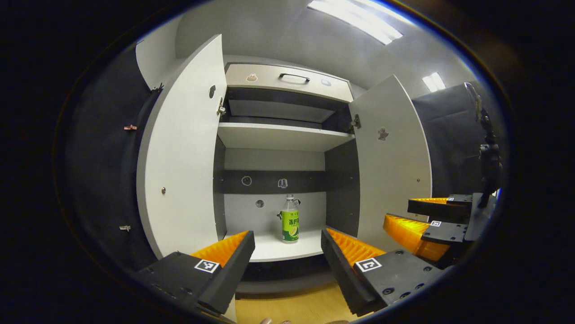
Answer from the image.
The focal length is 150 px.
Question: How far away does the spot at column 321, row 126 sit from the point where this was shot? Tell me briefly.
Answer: Somewhere near 74.4 centimetres.

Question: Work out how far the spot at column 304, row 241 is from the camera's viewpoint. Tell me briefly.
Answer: Close to 48.2 centimetres.

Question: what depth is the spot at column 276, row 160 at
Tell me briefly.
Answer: Maybe 66.6 centimetres.

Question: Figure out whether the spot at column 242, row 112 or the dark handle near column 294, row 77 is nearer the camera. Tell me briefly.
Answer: It's the dark handle near column 294, row 77.

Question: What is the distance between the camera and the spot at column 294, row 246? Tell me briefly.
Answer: Roughly 44.3 centimetres from the viewpoint.

